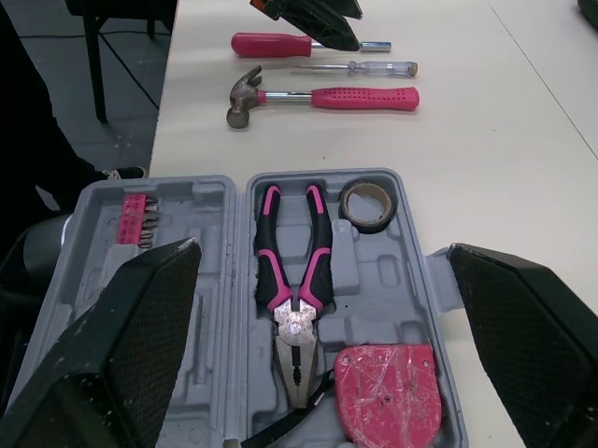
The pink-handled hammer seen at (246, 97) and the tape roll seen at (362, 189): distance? Estimated: 0.147 meters.
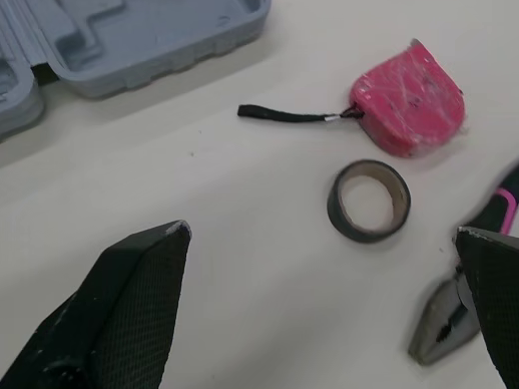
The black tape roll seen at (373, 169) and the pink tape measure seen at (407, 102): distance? Estimated: 0.042 meters.
